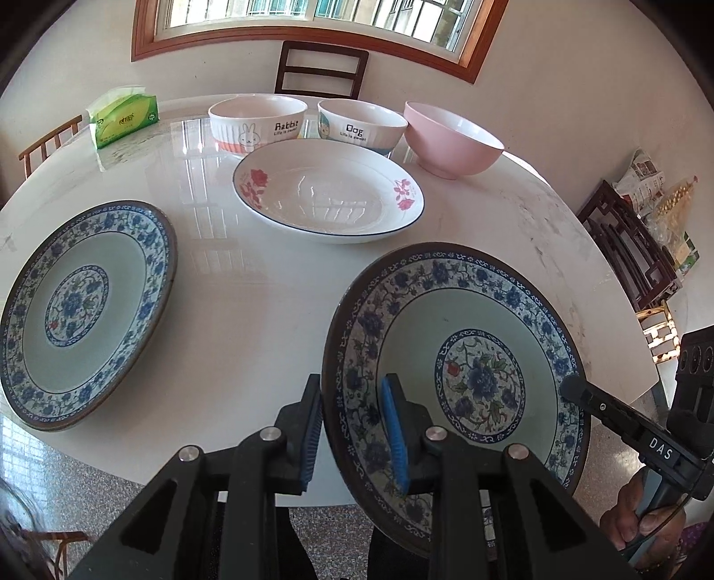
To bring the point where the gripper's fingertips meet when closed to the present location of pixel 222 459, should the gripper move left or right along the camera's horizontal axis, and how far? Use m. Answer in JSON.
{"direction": "left", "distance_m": 0.040}

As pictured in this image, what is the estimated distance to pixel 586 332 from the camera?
239 mm

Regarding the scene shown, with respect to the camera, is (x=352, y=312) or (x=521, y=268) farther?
(x=521, y=268)

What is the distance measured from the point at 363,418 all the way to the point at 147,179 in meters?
0.327

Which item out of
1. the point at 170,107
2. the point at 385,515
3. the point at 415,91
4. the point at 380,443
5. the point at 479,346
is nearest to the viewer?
the point at 385,515

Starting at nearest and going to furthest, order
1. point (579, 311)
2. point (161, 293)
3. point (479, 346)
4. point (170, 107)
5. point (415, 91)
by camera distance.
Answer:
point (161, 293), point (479, 346), point (579, 311), point (170, 107), point (415, 91)

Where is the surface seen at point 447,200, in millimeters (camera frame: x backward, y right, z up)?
(-303, 117, 132)

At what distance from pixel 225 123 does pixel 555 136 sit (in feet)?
5.886

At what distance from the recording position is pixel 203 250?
18.3 cm

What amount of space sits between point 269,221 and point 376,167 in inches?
6.25

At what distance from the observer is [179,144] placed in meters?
0.274

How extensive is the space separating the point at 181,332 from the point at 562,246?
504mm

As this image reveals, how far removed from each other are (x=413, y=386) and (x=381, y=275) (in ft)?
0.205

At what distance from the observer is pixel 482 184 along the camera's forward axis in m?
0.375

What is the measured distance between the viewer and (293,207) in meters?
0.230

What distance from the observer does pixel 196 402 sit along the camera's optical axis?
0.415 ft

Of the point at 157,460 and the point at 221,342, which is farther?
the point at 221,342

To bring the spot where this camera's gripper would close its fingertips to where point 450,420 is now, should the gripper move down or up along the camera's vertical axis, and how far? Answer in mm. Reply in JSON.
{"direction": "down", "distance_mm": 28}

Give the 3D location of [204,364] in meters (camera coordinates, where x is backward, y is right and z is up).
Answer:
(-0.139, -0.085, -0.032)

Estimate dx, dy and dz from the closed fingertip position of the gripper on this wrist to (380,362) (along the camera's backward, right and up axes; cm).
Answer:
(-0.5, 1.5, 0.7)

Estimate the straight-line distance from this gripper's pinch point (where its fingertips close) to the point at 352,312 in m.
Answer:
0.033

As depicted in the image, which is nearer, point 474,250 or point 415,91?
point 474,250

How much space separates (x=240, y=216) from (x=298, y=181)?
0.080 m

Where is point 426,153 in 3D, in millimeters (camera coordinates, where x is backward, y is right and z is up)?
(-300, 95, 198)

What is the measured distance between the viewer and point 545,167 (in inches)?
48.85

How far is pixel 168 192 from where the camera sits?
8.40 inches

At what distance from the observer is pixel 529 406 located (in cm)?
15.0
